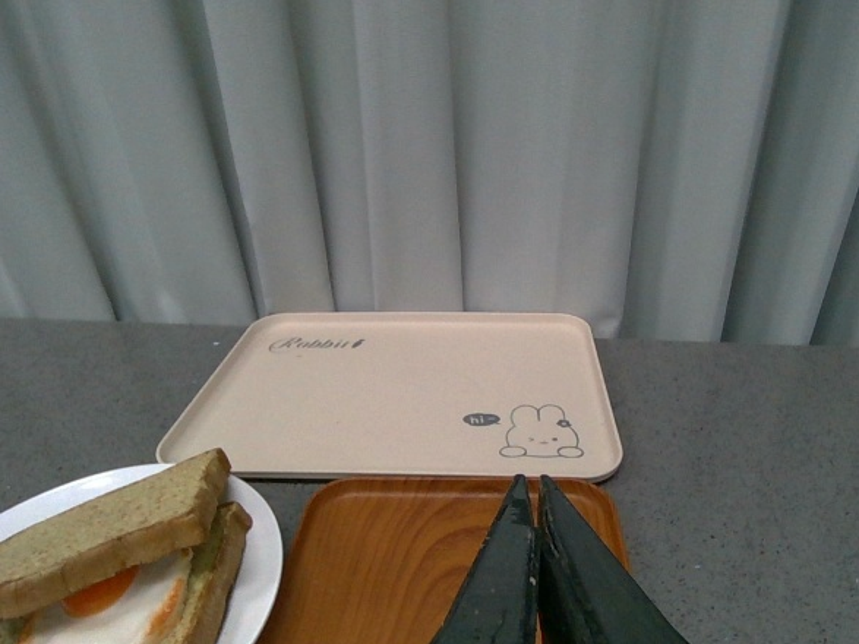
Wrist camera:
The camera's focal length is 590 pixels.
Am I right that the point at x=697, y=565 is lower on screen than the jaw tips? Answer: Yes.
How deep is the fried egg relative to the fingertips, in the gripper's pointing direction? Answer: Close to 4.0 in.
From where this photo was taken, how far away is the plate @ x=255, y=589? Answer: It's about 13.3 in away.
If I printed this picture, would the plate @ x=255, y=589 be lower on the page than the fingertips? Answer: Yes.
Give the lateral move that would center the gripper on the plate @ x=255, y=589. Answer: My estimate is 5.2 in to the left.
